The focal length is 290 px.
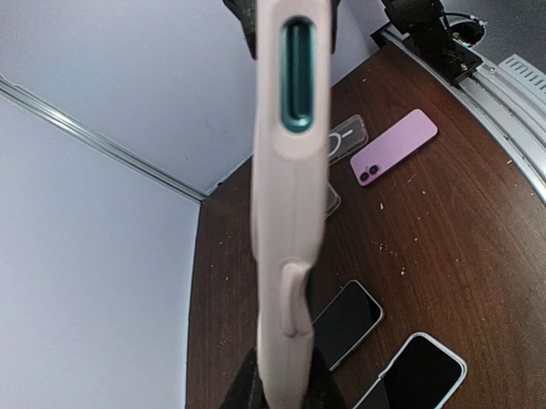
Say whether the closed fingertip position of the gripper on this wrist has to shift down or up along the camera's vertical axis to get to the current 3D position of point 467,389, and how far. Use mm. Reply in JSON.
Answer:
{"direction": "down", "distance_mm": 119}

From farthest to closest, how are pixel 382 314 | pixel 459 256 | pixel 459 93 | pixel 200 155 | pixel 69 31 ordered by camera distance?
1. pixel 200 155
2. pixel 69 31
3. pixel 459 93
4. pixel 382 314
5. pixel 459 256

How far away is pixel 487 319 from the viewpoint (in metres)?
0.22

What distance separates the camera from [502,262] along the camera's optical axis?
0.23 meters

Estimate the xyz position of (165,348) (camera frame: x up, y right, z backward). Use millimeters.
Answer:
(-317, -268, -584)

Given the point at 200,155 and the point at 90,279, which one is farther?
the point at 200,155

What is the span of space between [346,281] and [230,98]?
53.8 cm

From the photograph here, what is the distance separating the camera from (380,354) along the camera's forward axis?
0.954 feet

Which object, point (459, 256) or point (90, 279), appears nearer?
point (459, 256)

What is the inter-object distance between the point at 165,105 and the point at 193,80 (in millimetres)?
106

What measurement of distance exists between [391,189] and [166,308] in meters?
0.57

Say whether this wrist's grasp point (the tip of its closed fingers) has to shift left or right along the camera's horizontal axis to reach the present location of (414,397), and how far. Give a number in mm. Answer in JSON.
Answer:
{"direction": "right", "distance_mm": 134}

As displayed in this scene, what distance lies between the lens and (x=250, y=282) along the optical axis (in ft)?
1.73

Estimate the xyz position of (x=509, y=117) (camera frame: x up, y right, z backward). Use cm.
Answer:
(12.4, 29.5, -27.5)

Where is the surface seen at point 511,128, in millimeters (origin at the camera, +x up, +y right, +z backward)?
(107, 289, -270)

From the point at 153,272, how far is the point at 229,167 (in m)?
0.38

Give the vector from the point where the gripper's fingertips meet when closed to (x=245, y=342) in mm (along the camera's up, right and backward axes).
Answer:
(-172, -63, -372)

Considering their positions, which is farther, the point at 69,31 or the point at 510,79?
the point at 69,31

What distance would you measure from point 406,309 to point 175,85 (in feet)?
2.25

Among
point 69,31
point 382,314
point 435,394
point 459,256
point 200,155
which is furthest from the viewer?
point 200,155

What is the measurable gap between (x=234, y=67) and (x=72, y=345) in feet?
2.34

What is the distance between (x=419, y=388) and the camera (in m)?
0.23

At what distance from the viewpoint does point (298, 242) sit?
0.168 ft

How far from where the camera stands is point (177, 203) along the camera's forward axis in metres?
0.86

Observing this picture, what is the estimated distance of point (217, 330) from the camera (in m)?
0.54

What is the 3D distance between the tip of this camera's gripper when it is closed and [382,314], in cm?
25.1

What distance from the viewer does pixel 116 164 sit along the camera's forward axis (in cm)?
75.5
